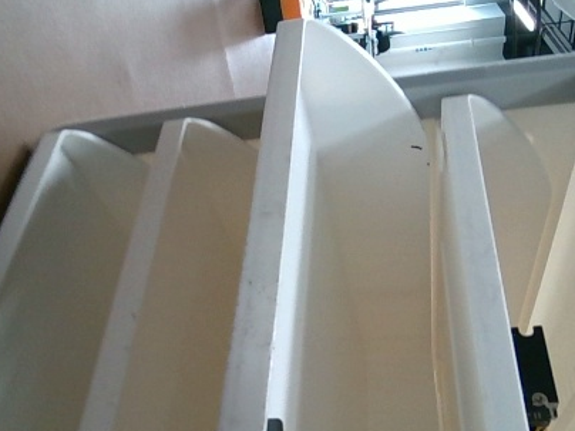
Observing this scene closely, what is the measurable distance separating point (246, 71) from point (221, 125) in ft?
1.729

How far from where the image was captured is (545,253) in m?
0.331

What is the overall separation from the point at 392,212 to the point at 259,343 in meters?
0.133

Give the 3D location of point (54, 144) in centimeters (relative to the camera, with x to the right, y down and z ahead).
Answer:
(-11.9, -3.6, 28.2)

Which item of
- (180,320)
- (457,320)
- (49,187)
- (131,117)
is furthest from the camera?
(131,117)

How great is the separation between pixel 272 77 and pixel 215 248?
0.103m

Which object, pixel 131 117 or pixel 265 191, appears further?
pixel 131 117

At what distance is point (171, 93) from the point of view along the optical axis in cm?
50.0

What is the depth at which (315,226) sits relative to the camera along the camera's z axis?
0.229 metres

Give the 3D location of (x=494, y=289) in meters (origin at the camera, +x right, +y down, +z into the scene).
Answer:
(0.072, 0.026, 0.190)

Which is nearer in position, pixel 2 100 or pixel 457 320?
pixel 457 320

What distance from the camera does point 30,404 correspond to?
0.242 metres

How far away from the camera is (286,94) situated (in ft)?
0.675

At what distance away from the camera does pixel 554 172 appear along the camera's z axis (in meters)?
0.288

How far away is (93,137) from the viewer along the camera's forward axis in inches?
11.47

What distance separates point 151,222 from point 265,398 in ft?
0.389

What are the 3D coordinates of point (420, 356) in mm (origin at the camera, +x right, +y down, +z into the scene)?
(70, 74, 288)

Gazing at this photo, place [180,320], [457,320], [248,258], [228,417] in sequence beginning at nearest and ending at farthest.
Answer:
[228,417] → [248,258] → [457,320] → [180,320]

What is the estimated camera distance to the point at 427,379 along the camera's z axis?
0.923 ft

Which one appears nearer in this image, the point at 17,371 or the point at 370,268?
the point at 17,371

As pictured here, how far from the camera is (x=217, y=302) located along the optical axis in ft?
0.883

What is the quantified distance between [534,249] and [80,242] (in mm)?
261

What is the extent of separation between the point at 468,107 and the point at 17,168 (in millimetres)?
223
